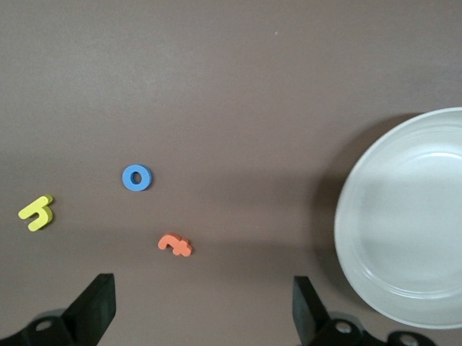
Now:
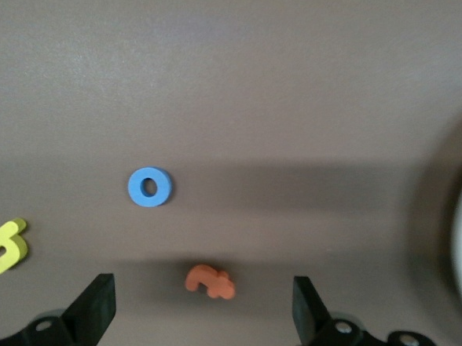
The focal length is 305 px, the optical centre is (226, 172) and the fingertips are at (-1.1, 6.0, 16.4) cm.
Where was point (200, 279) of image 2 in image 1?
[168, 242]
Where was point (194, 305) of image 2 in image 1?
[163, 259]
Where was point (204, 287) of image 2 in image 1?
[170, 247]
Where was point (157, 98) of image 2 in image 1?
[144, 113]
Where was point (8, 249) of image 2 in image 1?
[40, 215]
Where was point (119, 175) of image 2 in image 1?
[116, 168]
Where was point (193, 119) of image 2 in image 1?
[168, 133]
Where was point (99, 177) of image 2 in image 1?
[103, 169]
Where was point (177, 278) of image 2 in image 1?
[153, 240]
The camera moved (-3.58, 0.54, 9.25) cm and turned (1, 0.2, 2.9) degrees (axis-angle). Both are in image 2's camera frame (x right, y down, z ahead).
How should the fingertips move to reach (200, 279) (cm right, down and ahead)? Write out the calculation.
Match in image 1: (168, 242)
Lens distortion: small
Corrected for the turn = (168, 242) rotated by (-1, -0.2, -2.9) degrees = (170, 251)
Disparity in x = 170 − 200 = -30 px
Pixels from centre = 170 − 226 = -56 px
Depth = (focal length × move right − pixels from centre × move ahead) / disparity = (305 × (-3.58) − (-56) × 9.25) / (-30) = (-1091.9 − (-518)) / (-30) = -573.9 / (-30) = 19.1 cm
Right of the camera = (x − centre x) × depth / focal length = (200 − 226) × 19.1 / 305 = -1.6 cm
Down from the camera = (y − centre y) × depth / focal length = (279 − 172) × 19.1 / 305 = 6.7 cm
From the fingertips = (right, down, depth) − fingertips = (-1.6, 6.7, 19.1) − (-1.1, 6.0, 16.4) = (-0.5, 0.7, 2.7) cm
Between the fingers? no
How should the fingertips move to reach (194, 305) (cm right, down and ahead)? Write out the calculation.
Match in image 1: (163, 259)
Lens distortion: small
Corrected for the turn = (163, 259) rotated by (-1, -0.2, -2.9) degrees = (166, 268)
Disparity in y = 268 − 305 = -37 px
Pixels from centre = 268 − 172 = 96 px
Depth = (focal length × move down − pixels from centre × move ahead) / disparity = (305 × 0.54 − 96 × 9.25) / (-37) = (164.7 − 888) / (-37) = -723.3 / (-37) = 19.5 cm
Right of the camera = (x − centre x) × depth / focal length = (194 − 226) × 19.5 / 305 = -2.0 cm
Down from the camera = (y − centre y) × depth / focal length = (305 − 172) × 19.5 / 305 = 8.5 cm
From the fingertips = (right, down, depth) − fingertips = (-2.0, 8.5, 19.5) − (-1.1, 6.0, 16.4) = (-0.9, 2.5, 3.1) cm
Between the fingers? no
